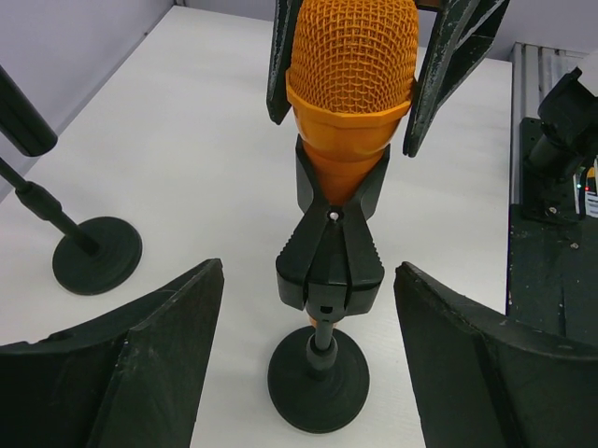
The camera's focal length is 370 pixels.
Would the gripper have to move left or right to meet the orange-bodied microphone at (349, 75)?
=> I'm going with right.
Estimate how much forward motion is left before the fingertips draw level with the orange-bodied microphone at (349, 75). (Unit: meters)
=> About 0.027 meters.
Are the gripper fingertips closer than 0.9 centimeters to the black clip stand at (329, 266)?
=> no
